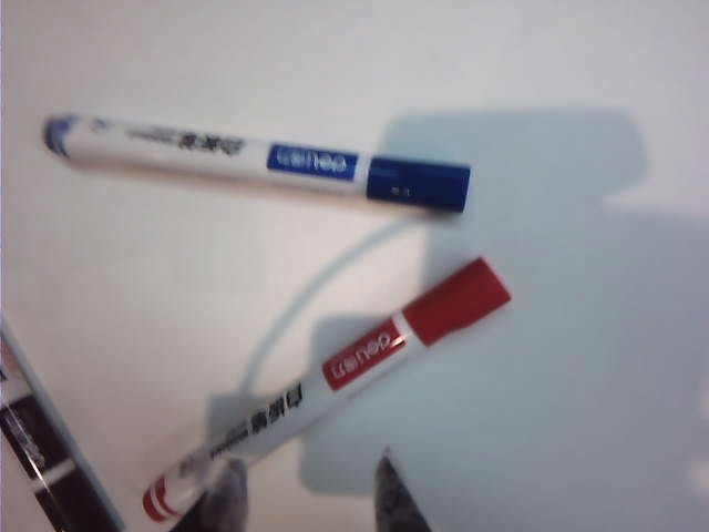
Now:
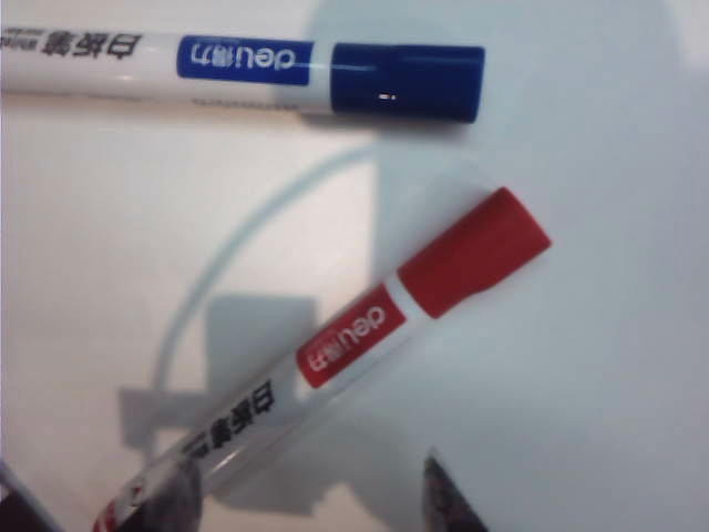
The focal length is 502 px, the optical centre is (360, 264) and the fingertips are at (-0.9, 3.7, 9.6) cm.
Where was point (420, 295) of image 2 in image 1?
[417, 328]
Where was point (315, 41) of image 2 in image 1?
[359, 155]
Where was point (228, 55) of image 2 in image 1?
[302, 159]
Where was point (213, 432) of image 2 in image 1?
[253, 422]
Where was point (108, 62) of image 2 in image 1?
[221, 158]
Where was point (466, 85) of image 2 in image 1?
[458, 190]
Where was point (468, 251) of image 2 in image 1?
[453, 299]
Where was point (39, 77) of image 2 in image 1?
[172, 163]
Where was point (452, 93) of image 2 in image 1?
[447, 194]
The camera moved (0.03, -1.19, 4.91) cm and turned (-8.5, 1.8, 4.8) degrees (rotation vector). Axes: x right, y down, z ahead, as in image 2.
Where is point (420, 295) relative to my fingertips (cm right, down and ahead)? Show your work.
Match in image 1: (417, 328)
Lens distortion: small
With the camera's turn undone = (417, 328) rotated by (8.5, -1.8, -4.8) degrees = (403, 249)
Disparity in y = 249 − 295 = -46 px
Pixels from centre = 249 − 264 = -15 px
Depth = (focal length × move down − pixels from centre × move ahead) / disparity = (502 × (-1.19) − (-15) × 4.91) / (-46) = (-597.38 − (-73.65)) / (-46) = -523.73 / (-46) = 11.4 cm
Right of the camera = (x − centre x) × depth / focal length = (420 − 360) × 11.4 / 502 = 1.4 cm
Down from the camera = (y − centre y) × depth / focal length = (295 − 264) × 11.4 / 502 = 0.7 cm
From the fingertips = (right, down, depth) − fingertips = (1.4, 0.7, 11.4) − (-0.9, 3.7, 9.6) = (2.3, -3.0, 1.8) cm
Is that point where the fingertips would close? no
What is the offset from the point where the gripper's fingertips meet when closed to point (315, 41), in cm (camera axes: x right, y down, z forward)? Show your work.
Match in image 1: (359, 155)
Lens distortion: small
With the camera's turn undone = (359, 155) rotated by (8.5, -1.8, -4.8) degrees = (330, 75)
Disparity in y = 75 − 41 = 34 px
Pixels from centre = 75 − 264 = -189 px
Depth = (focal length × move down − pixels from centre × move ahead) / disparity = (502 × (-1.19) − (-189) × 4.91) / 34 = (-597.38 − (-927.99)) / 34 = 330.61 / 34 = 9.7 cm
Right of the camera = (x − centre x) × depth / focal length = (315 − 360) × 9.7 / 502 = -0.9 cm
Down from the camera = (y − centre y) × depth / focal length = (41 − 264) × 9.7 / 502 = -4.3 cm
From the fingertips = (right, down, depth) − fingertips = (-0.9, -4.3, 9.7) − (-0.9, 3.7, 9.6) = (0.0, -8.0, 0.1) cm
Is that point where the fingertips would close? no
